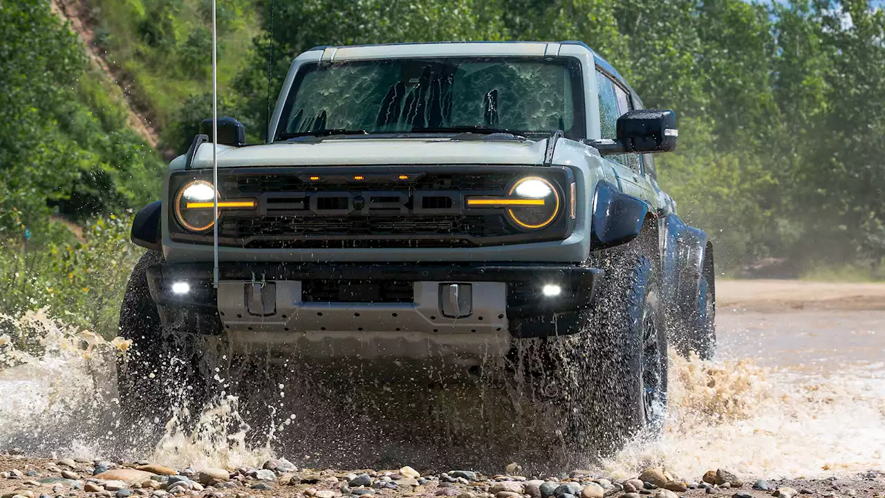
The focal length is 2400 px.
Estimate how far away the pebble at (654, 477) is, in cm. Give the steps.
Opposite edges: (641, 472), (669, 481)
Actual size ≈ 11.4 cm
Size in the image = √((669 - 641)² + (481 - 472)²) = 29 px
Distance from the camera = focal length × actual size / size in the image = 2400 × 11.4 / 29 = 943.4 cm
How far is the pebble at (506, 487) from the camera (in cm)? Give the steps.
Opposite edges: (489, 487), (523, 487)
Actual size ≈ 12.9 cm
Size in the image = 523 - 489 = 34 px
Distance from the camera = focal length × actual size / size in the image = 2400 × 12.9 / 34 = 910.6 cm
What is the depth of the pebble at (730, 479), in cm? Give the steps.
Opposite edges: (715, 477), (742, 481)
Actual size ≈ 10.9 cm
Size in the image = √((742 - 715)² + (481 - 477)²) = 27 px
Distance from the camera = focal length × actual size / size in the image = 2400 × 10.9 / 27 = 968.9 cm
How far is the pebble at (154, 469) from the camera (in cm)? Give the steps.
Opposite edges: (136, 465), (177, 473)
Actual size ≈ 17.3 cm
Size in the image = √((177 - 136)² + (473 - 465)²) = 42 px
Distance from the camera = focal length × actual size / size in the image = 2400 × 17.3 / 42 = 988.6 cm
